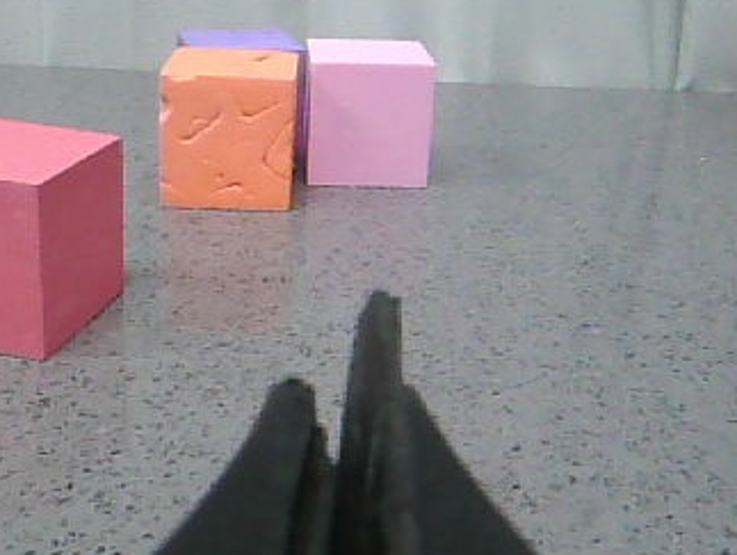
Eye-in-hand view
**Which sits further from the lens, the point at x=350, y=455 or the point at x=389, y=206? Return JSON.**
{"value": "point at x=389, y=206"}

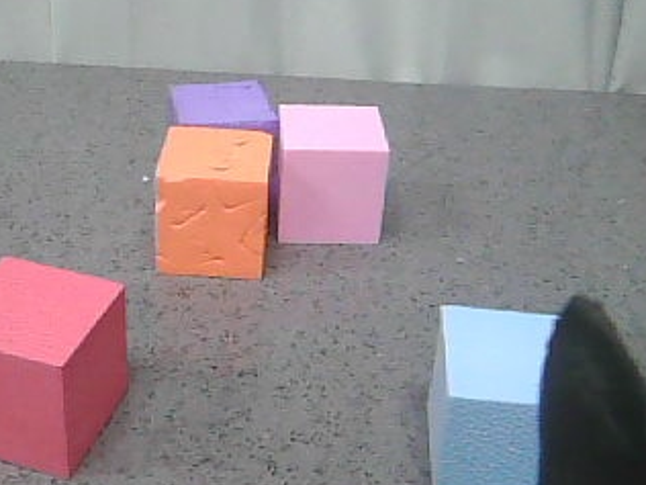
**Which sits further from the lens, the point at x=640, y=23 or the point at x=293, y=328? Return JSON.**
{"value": "point at x=640, y=23"}

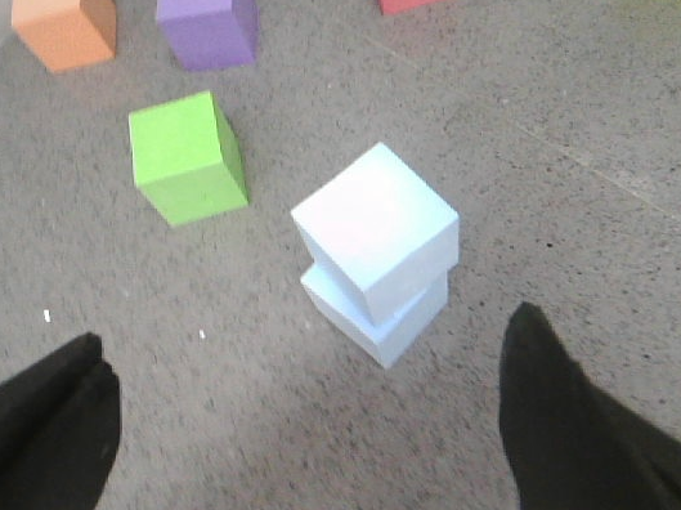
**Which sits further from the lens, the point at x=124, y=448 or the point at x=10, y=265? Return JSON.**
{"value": "point at x=10, y=265"}

